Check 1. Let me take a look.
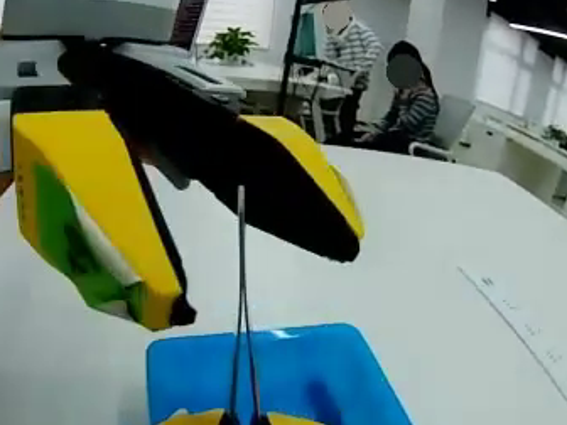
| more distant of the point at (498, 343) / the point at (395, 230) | the point at (395, 230) |
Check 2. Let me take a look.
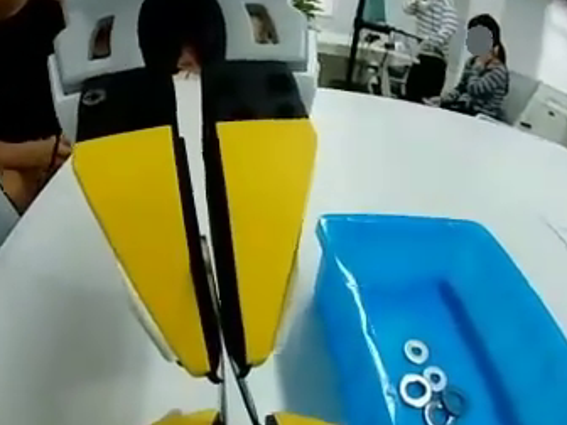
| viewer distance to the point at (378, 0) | 1.569 metres |
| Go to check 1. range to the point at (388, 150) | 2.053 metres |
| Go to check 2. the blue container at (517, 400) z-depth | 0.151 metres |
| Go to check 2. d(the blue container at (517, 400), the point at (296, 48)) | 0.207 metres |
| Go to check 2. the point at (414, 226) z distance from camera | 0.207 metres |
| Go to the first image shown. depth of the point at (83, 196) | 0.059 metres |
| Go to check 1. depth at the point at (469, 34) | 3.501 metres |
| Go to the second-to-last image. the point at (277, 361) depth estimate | 0.195 metres |
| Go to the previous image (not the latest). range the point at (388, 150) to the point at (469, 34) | 2.844 metres |
